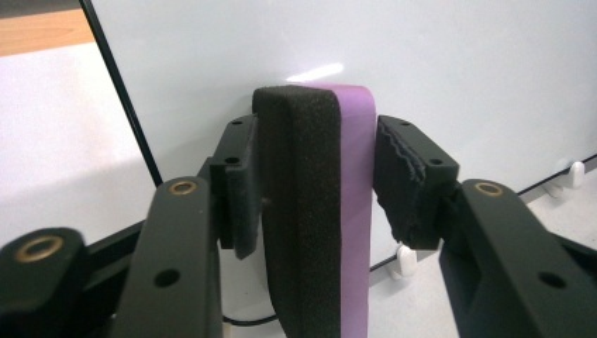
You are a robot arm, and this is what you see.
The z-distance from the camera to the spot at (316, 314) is 4.2 in.
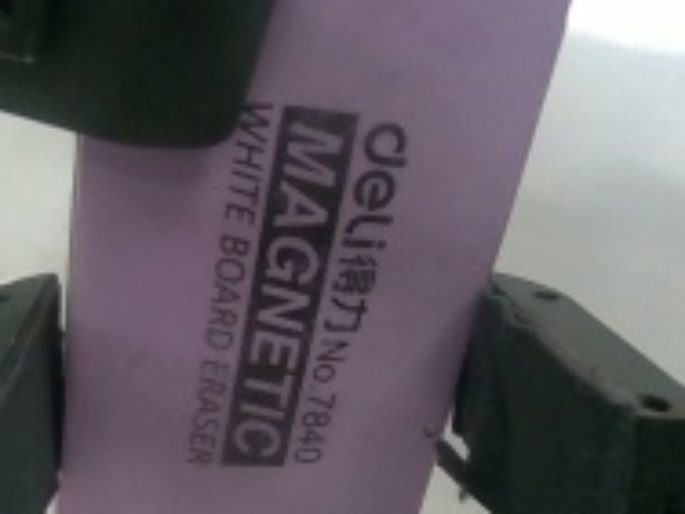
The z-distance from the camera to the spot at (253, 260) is 3.4 in.
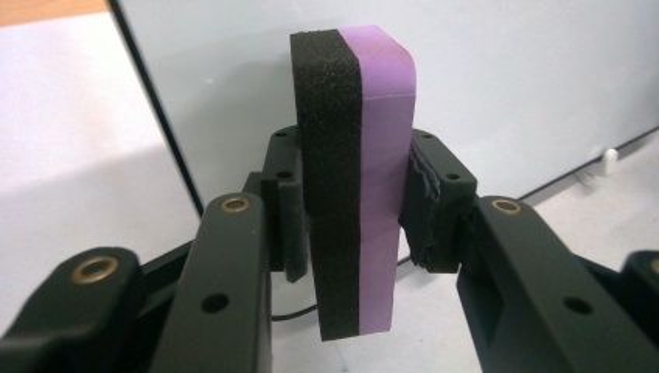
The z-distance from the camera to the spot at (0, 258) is 7.4 in.
